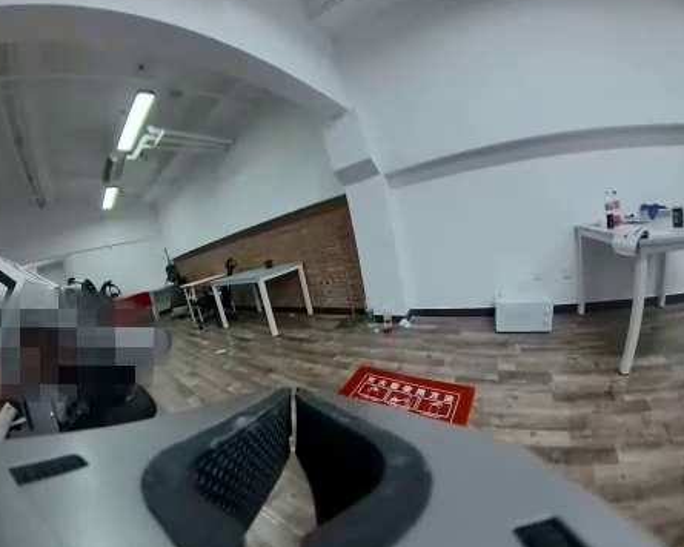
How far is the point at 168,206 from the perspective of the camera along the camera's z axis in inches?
173.47

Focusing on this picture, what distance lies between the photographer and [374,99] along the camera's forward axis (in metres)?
1.979

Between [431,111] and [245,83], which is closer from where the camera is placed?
[431,111]

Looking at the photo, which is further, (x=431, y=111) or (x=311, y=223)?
(x=311, y=223)

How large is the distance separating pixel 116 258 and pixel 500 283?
697.0cm

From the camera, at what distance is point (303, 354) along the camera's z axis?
2.045 metres

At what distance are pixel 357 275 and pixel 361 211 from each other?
0.763 m

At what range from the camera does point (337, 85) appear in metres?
1.844

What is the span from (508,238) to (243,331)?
10.217 ft

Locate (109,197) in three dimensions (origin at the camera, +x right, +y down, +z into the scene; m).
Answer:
(-4.438, -1.559, 3.044)

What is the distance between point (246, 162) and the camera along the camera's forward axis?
2.965 m

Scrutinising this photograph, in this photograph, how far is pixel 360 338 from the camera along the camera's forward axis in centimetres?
218.3

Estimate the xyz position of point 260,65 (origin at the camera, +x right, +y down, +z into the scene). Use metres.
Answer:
(-0.443, -1.311, 1.105)

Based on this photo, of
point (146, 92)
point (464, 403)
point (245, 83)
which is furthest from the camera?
point (245, 83)

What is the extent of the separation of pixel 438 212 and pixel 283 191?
6.001 ft

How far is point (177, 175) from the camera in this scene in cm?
391.9

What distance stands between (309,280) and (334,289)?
1.249 ft

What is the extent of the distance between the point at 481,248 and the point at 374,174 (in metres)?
1.190

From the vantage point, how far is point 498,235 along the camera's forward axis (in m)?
1.926

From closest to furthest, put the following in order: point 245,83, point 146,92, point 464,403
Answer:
point 464,403, point 146,92, point 245,83

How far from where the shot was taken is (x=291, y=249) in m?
3.092

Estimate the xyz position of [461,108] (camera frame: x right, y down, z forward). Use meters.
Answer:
(1.059, -1.365, 1.685)

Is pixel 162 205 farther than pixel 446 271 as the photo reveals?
Yes
